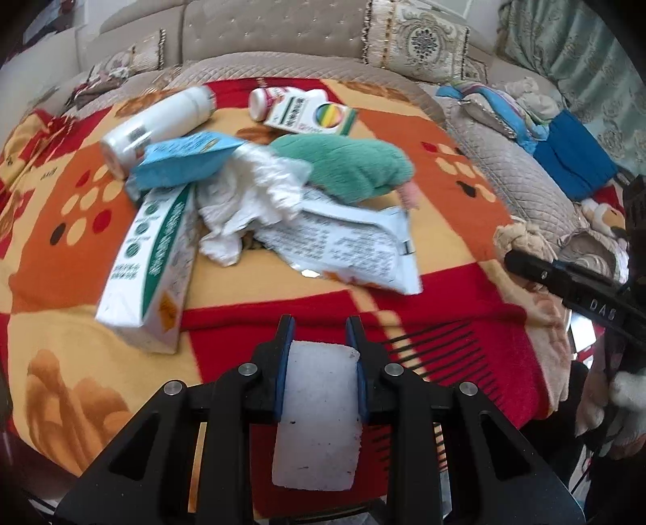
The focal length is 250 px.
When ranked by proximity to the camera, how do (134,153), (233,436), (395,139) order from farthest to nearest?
(395,139) > (134,153) > (233,436)

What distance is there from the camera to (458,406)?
6.0cm

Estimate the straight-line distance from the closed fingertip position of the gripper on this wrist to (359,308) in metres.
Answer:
0.052

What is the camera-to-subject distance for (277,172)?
0.494 feet

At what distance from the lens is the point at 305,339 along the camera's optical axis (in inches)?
6.19

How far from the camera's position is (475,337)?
17.1cm

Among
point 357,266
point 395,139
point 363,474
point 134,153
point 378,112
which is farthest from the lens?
point 378,112

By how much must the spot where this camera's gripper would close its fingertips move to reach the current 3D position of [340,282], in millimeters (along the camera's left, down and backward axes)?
(-15, -21, -53)

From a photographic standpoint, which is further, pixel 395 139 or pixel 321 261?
pixel 395 139

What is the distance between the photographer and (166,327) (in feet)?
0.398

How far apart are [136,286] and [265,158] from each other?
0.110 meters

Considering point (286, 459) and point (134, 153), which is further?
point (134, 153)

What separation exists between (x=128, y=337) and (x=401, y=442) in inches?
5.33

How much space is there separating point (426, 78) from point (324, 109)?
1.441 m

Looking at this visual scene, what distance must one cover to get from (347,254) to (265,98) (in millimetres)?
246

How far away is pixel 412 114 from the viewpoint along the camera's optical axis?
0.400 metres

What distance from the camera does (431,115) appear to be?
37.88 inches

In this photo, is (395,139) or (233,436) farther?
(395,139)

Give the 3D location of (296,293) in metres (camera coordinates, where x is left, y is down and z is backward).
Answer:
(0.017, 0.021, -0.175)

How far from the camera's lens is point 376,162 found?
6.79 inches

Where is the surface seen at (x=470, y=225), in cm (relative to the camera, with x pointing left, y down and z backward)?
(-17.0, -4.4, -24.3)

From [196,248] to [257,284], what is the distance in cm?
5.4

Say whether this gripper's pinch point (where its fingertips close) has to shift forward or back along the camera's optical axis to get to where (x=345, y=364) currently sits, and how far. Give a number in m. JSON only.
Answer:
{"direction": "back", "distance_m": 0.045}

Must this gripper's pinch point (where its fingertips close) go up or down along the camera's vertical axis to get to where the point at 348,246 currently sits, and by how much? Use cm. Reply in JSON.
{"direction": "up", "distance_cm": 4.7}

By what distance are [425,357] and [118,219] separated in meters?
0.303

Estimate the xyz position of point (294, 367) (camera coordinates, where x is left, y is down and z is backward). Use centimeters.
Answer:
(0.9, 3.7, -8.3)

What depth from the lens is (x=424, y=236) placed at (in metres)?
0.221
